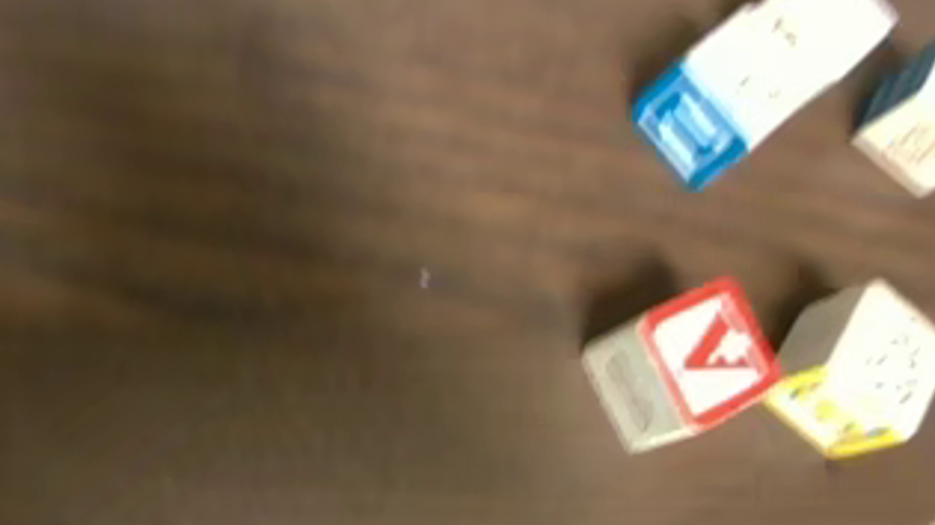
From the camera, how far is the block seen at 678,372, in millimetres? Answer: Approximately 223 mm
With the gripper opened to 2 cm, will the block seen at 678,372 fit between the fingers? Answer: No
